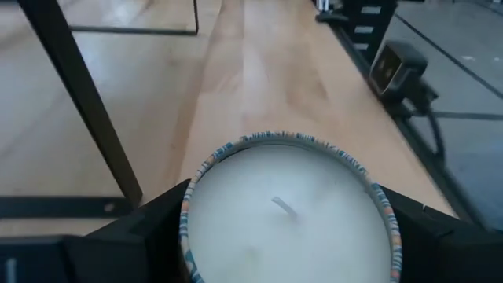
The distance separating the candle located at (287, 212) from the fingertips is 3.1 cm.
